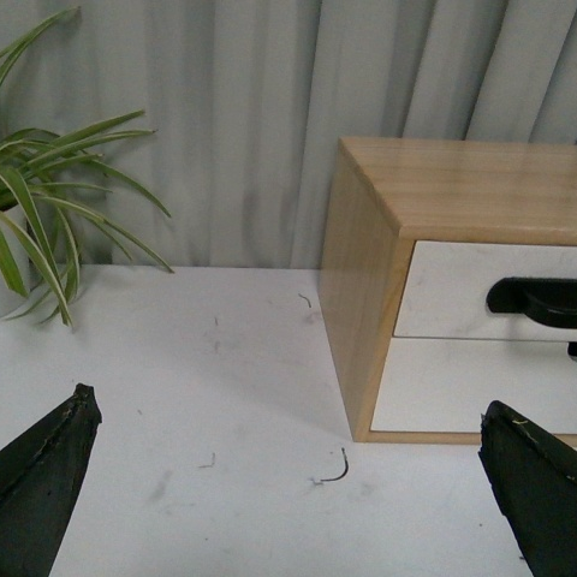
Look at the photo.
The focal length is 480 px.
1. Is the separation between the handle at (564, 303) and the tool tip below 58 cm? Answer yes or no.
yes
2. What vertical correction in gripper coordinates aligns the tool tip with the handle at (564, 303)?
down by 9.7 cm
